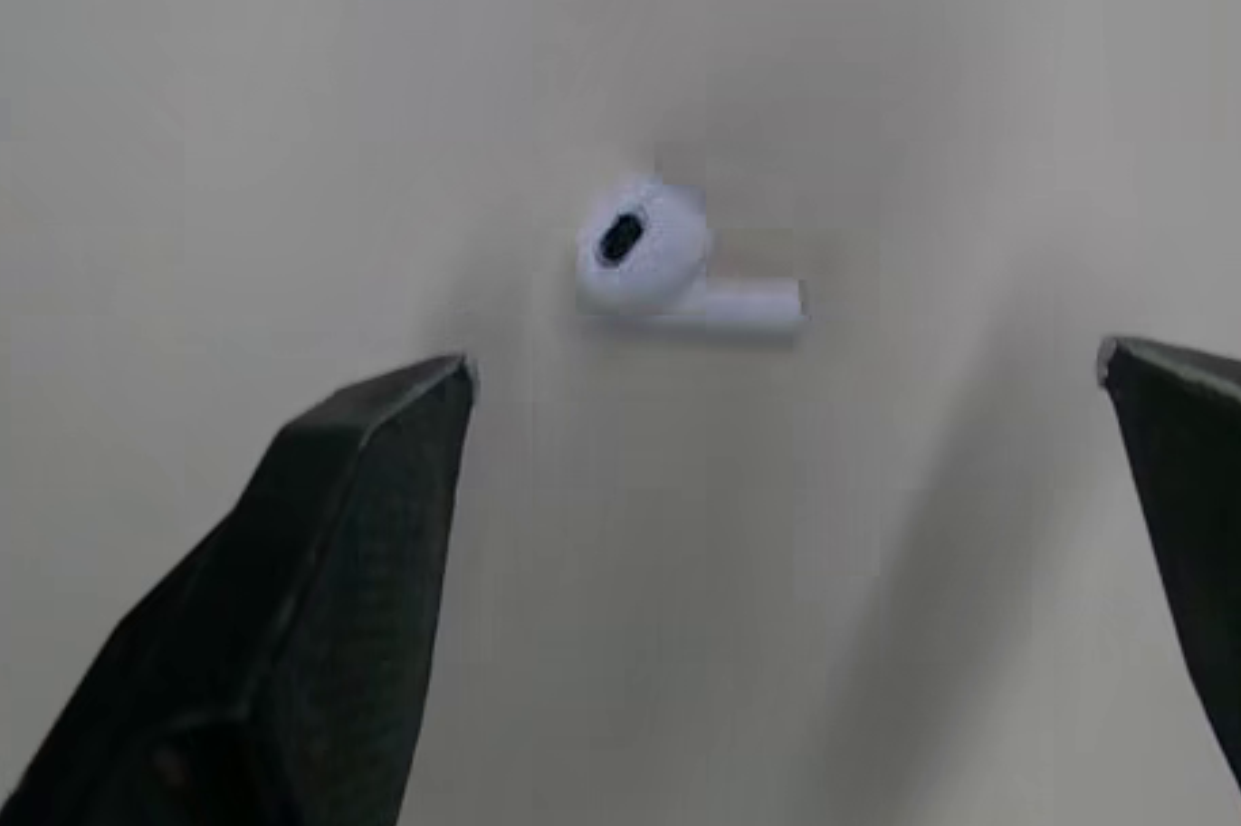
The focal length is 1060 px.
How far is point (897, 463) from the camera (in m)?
0.135
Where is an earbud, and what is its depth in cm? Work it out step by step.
Position in the image: (647, 237)
Edges: (684, 327), (700, 209)
Size in the image = √((700 − 684)² + (327 − 209)²) = 119 px
True size ≈ 1.4 cm
Depth = focal length × true size / size in the image = 1060 × 1.4 / 119 = 12.5 cm
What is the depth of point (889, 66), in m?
0.131
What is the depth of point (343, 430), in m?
0.074
